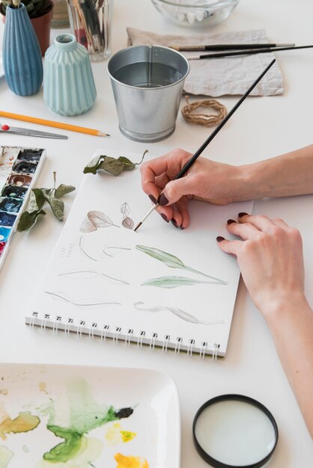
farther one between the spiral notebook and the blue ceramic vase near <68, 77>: The blue ceramic vase.
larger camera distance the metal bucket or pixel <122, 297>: The metal bucket.
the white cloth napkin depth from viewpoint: 130.2 centimeters.
